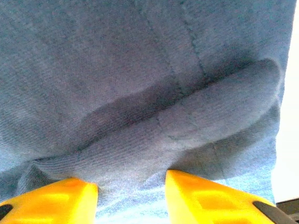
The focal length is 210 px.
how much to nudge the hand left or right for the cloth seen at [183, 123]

16 millimeters right

